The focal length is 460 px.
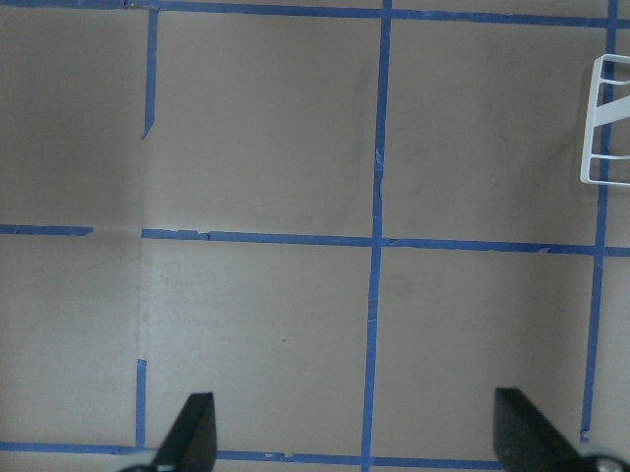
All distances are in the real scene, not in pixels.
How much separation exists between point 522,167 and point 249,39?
313mm

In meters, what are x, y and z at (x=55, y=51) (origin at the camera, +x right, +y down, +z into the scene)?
(-0.272, -0.192, 0.474)

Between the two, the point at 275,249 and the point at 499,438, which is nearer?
the point at 499,438

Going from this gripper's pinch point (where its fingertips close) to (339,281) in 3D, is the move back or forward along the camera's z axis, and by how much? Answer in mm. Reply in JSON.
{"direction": "forward", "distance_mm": 326}

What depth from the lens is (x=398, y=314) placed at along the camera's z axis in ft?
1.601

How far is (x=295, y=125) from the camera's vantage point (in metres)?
0.478

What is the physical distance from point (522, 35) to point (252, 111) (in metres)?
0.290

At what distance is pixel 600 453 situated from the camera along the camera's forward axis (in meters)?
0.495

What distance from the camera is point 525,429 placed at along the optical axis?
0.122 meters

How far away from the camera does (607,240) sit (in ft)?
1.584

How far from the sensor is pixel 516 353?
49.0 cm

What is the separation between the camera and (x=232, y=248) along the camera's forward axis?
1.591 feet

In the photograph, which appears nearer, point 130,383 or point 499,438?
point 499,438

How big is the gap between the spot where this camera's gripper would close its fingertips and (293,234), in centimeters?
33.1

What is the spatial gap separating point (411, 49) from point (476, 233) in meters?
0.203

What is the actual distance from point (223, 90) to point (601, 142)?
0.398 m

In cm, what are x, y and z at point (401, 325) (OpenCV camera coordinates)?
(9.0, 9.6, 48.9)

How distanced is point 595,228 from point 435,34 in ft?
0.864

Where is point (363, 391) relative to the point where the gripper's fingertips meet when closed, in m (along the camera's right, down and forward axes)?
(0.038, 0.110, 0.332)

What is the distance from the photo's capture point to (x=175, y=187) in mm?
482

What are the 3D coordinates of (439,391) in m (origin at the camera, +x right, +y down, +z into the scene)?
(0.132, 0.168, 0.492)

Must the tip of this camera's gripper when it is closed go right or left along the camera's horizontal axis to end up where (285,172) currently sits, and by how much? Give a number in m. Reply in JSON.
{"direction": "left", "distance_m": 0.044}

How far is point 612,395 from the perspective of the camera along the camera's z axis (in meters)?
0.491

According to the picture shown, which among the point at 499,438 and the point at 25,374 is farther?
the point at 25,374

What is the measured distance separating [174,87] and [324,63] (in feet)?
0.516
